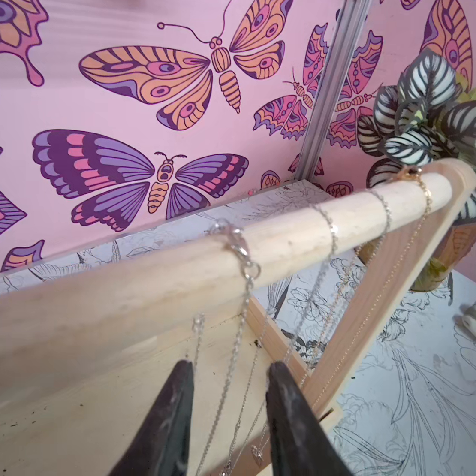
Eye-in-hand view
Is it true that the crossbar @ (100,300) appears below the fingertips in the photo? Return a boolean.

False

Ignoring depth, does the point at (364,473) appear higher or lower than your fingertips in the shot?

Lower

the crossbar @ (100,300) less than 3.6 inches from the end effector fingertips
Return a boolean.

True

